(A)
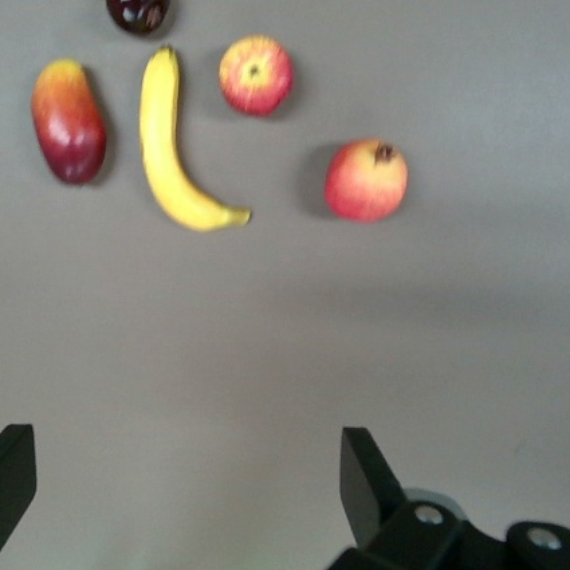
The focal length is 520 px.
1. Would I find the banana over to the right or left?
left
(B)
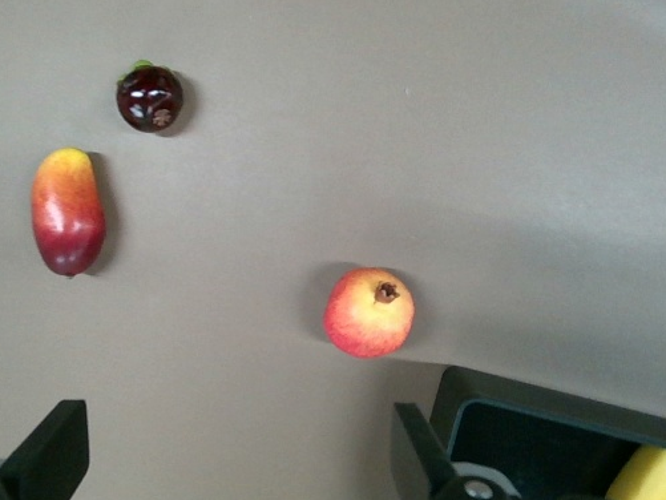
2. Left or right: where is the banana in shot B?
right
